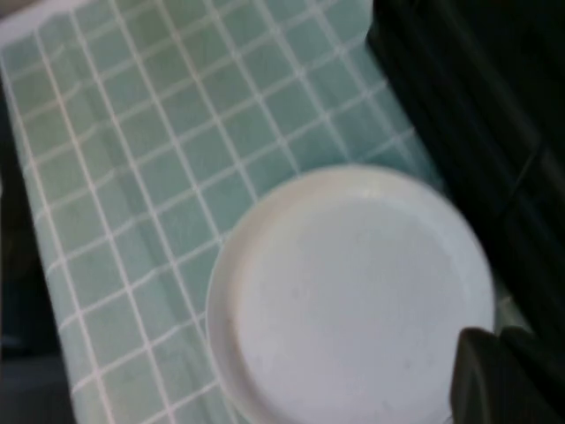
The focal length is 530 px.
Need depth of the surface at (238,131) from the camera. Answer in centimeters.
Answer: 43.6 centimeters
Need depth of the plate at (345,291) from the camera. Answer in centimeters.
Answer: 37.6 centimeters
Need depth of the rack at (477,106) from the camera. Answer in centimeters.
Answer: 31.7 centimeters
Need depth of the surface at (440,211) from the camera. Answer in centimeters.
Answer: 37.2 centimeters
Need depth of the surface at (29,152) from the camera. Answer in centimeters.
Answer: 46.2 centimeters
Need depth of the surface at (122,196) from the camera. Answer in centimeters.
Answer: 43.2 centimeters
